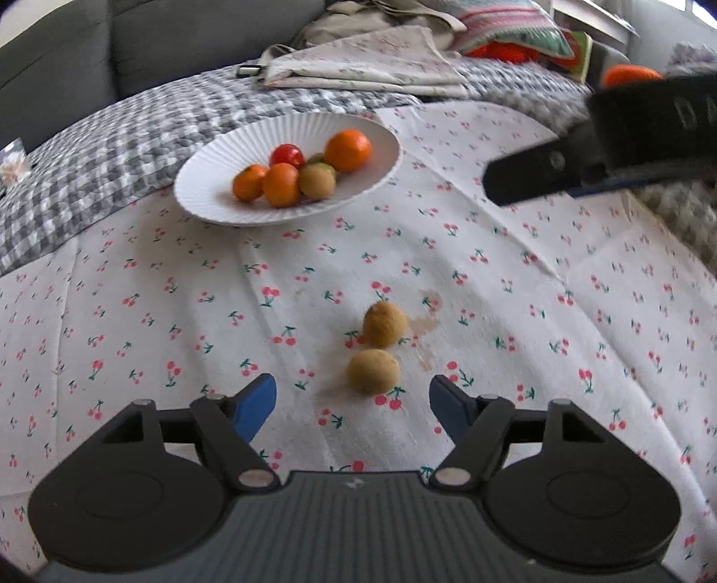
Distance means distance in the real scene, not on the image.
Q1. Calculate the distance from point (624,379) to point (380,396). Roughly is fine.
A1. 17 cm.

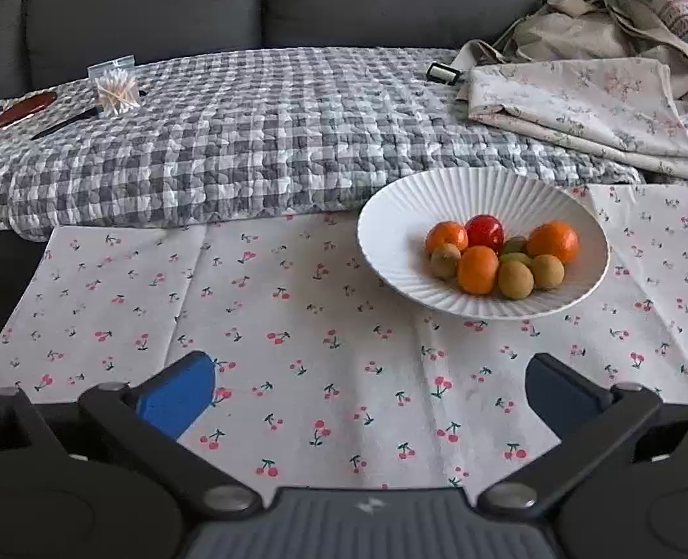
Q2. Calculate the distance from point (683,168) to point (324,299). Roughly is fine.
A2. 45 cm.

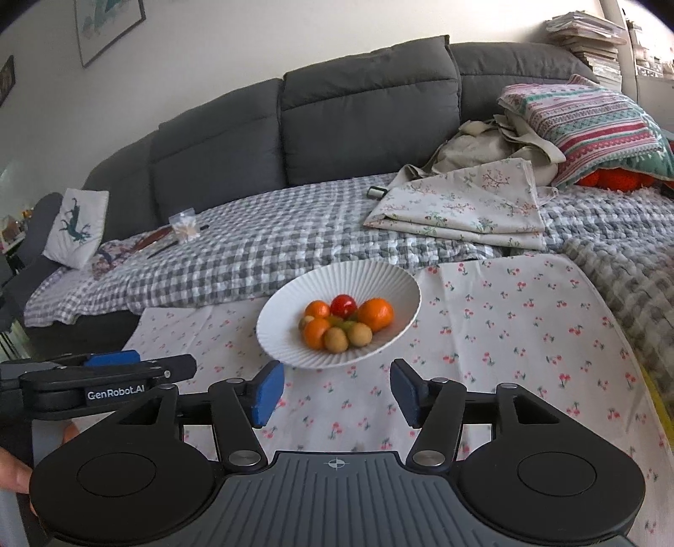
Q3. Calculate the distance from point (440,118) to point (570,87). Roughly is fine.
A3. 40 cm.

